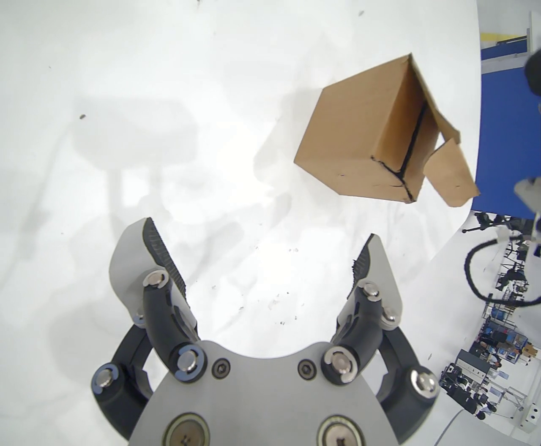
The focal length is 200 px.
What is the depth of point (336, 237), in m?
0.253
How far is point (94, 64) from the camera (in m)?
0.107
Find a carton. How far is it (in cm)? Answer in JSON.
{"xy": [359, 144], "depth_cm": 13.9}
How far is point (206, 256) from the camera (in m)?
0.171
